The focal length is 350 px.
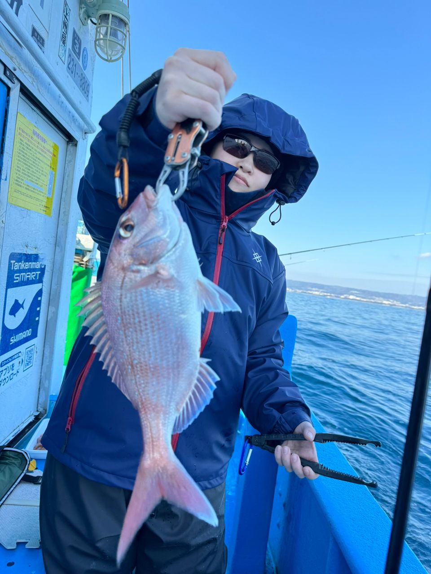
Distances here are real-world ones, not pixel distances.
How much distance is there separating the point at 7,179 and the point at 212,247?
179 centimetres

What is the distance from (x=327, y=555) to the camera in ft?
6.09

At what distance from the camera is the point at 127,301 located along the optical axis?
121 centimetres

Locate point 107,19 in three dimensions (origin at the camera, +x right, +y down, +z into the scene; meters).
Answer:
(-1.04, -2.58, 3.37)

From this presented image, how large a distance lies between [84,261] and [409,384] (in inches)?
343

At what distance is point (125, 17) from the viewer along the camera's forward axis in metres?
3.36

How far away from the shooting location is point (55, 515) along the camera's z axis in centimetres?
159

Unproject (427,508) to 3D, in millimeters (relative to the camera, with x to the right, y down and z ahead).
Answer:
(2447, 2555, 4051)

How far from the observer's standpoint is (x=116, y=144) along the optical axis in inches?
50.6

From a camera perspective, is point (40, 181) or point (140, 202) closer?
point (140, 202)

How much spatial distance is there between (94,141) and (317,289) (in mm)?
72696

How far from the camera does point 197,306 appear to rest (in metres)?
1.22

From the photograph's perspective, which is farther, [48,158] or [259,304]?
[48,158]

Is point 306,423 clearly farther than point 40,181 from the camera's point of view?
No

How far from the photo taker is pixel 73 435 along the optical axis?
1609 mm

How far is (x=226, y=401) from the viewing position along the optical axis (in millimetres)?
1840

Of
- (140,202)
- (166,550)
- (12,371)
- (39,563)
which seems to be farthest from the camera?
(12,371)

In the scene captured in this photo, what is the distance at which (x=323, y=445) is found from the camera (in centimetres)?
259

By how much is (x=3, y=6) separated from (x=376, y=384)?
31.6 feet

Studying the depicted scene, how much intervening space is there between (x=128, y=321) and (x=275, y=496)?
7.99 ft

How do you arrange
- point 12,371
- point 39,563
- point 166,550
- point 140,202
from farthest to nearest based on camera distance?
point 12,371, point 39,563, point 166,550, point 140,202

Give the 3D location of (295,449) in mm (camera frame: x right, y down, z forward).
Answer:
(395, 805, 1741)

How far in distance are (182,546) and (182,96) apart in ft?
6.35
